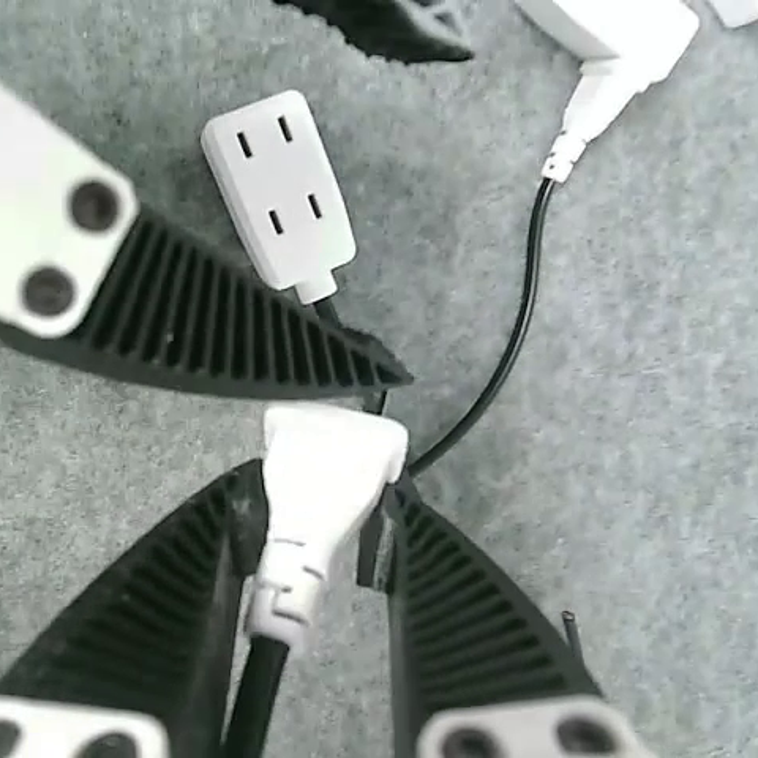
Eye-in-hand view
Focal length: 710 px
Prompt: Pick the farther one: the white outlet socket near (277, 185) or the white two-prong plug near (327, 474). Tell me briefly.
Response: That would be the white outlet socket.

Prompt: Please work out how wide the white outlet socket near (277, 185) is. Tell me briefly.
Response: Maybe 1.2 in.

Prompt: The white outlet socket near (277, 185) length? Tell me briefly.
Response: It's about 2.2 in long.

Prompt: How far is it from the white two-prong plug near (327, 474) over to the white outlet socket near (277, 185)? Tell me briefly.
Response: 4.3 in

